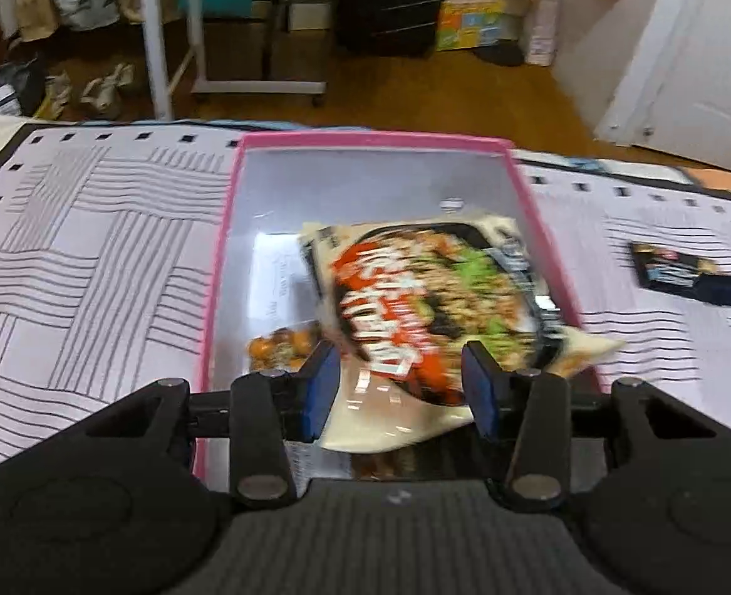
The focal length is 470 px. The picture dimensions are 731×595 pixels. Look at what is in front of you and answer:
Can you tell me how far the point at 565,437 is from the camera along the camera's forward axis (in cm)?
7.4

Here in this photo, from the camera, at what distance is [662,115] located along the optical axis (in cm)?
119.4

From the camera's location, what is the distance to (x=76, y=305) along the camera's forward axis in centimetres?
32.9

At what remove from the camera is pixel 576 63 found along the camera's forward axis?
53.75 inches

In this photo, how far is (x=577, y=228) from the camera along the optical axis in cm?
43.6

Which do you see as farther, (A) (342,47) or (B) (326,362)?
(A) (342,47)

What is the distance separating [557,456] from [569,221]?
424mm

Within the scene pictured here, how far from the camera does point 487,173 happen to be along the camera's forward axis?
0.356m

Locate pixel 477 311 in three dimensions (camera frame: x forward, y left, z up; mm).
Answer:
(219, -53, -7)

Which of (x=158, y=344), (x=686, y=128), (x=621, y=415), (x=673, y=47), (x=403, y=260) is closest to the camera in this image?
(x=621, y=415)

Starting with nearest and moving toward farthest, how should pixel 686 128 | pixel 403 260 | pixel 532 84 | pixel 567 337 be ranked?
pixel 567 337, pixel 403 260, pixel 686 128, pixel 532 84

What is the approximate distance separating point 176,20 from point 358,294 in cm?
131.9

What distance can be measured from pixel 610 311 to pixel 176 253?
379 millimetres

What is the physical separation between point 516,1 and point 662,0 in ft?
2.305

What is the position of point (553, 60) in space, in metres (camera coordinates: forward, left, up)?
(1.520, -0.715, 0.894)

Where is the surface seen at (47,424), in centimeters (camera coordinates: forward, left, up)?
(27.0, 22.7, -9.8)

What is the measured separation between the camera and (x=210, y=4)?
1.098m

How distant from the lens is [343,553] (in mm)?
54

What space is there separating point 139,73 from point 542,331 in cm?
143.5

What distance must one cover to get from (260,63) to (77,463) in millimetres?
1438

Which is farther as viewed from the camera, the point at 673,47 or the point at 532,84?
the point at 532,84

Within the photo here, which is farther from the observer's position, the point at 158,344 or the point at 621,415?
the point at 158,344

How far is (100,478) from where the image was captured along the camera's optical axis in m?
0.061
